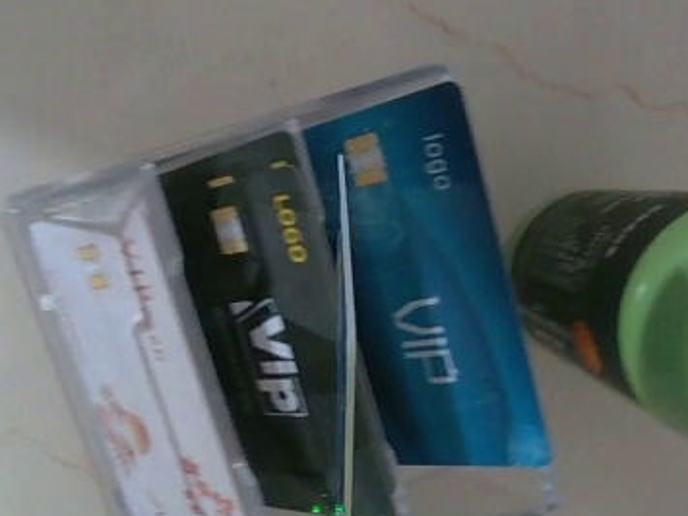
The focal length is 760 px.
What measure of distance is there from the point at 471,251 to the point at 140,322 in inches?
3.19

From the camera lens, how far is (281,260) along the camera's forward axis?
0.171 meters

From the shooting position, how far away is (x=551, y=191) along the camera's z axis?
0.225m

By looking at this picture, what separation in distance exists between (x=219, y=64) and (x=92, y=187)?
0.056m

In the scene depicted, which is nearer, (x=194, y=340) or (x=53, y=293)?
(x=194, y=340)

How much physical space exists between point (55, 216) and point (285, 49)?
7.7cm

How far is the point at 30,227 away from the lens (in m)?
0.204

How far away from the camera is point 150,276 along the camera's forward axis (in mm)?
176

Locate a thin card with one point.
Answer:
(349, 350)

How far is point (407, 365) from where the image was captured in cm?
17.6

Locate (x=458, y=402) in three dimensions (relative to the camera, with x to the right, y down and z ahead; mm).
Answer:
(26, 33, 171)

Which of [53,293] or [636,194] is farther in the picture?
[53,293]

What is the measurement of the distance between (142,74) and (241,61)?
0.090ft

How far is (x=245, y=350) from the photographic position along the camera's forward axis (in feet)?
0.613

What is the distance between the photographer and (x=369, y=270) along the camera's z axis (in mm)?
174

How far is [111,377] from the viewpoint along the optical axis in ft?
0.652

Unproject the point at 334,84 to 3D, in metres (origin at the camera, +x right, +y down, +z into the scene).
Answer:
(-0.003, -0.048, 0.217)

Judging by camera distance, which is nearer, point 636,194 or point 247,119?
point 636,194
